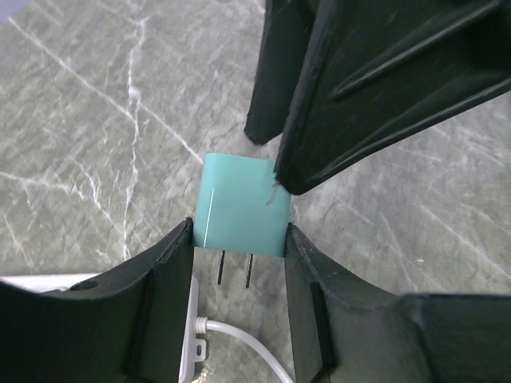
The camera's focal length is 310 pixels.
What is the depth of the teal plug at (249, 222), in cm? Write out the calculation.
Physical size ≈ 3.9 cm
Opposite edges: (196, 215), (286, 227)
Apparent size = √((286 − 196)² + (227 − 215)²) = 91 px
Depth = focal length × physical size ÷ apparent size = 310 × 3.9 ÷ 91 = 13.3 cm
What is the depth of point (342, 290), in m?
0.07
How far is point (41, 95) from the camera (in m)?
0.38
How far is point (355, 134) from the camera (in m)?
0.10
